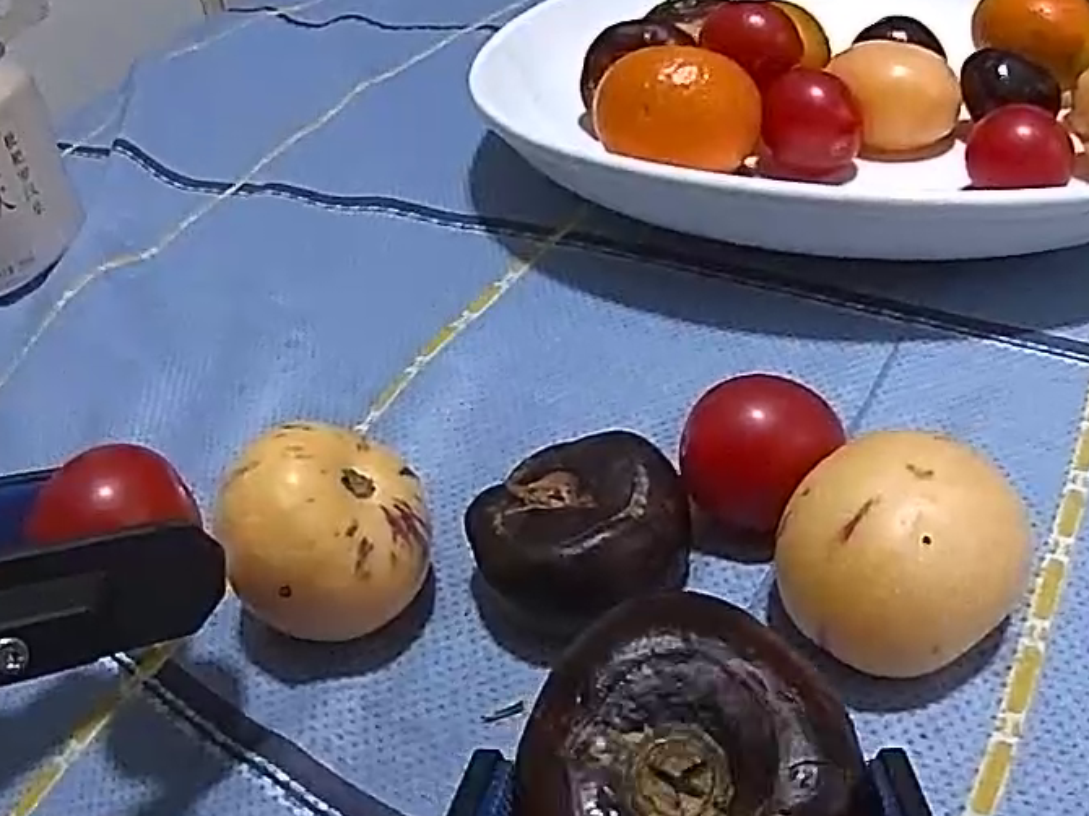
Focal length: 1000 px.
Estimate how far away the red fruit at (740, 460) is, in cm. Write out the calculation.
Real size ≈ 3.0 cm
Edge pixels: (700, 512), (800, 383)
Apparent size = √((800 − 700)² + (512 − 383)²) = 163 px
Depth = focal length × real size ÷ apparent size = 1000 × 3.0 ÷ 163 = 18.4 cm
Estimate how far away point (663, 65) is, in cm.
24.7
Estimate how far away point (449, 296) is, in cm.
26.4
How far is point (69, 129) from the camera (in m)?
0.420
